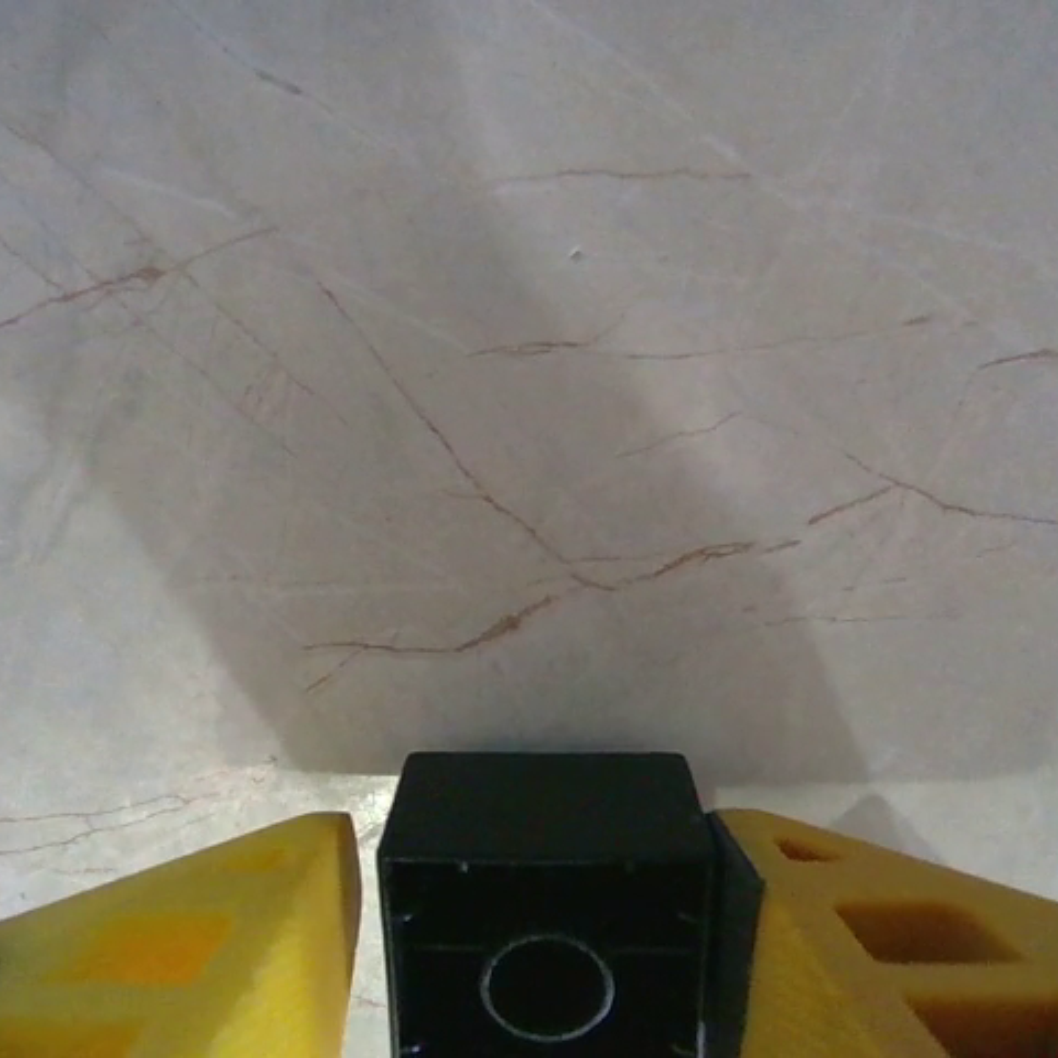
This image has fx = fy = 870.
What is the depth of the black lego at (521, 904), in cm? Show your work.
Actual span: about 3.3 cm
Opposite edges: (382, 904), (721, 904)
Span in pixels = 721 - 382 = 339 px
Depth = focal length * actual span / span in pixels = 870 * 3.3 / 339 = 8.5 cm
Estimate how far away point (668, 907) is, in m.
0.082
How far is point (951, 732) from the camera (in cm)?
10.1
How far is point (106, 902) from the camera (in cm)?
7.0
